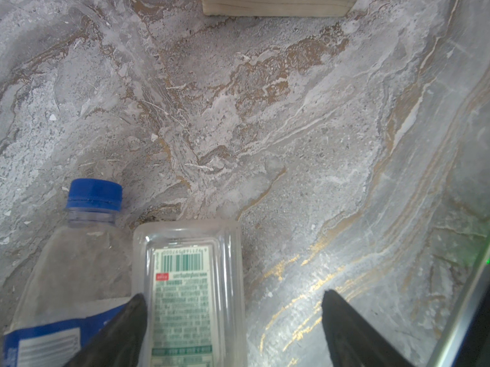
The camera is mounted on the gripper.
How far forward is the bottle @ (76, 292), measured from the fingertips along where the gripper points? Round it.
around 2 cm
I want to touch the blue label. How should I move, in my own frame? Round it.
left by 8 cm, down by 2 cm and back by 1 cm
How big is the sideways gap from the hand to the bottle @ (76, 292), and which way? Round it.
left by 8 cm
